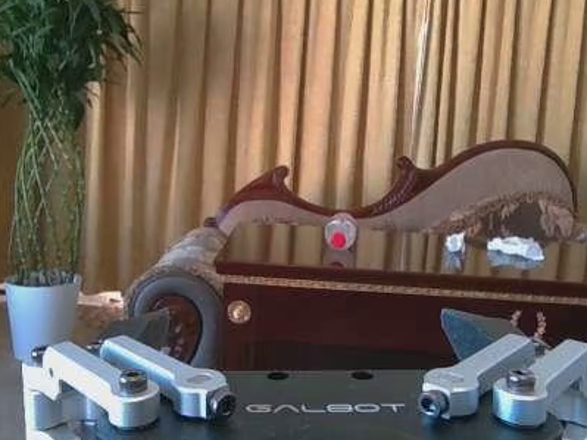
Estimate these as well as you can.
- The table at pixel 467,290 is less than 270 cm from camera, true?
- yes
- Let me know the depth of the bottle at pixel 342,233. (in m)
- 1.196 m
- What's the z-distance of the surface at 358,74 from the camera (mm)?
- 3118 mm
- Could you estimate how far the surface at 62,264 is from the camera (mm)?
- 2723 mm
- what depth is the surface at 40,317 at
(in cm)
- 247.9 cm
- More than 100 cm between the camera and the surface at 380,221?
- yes
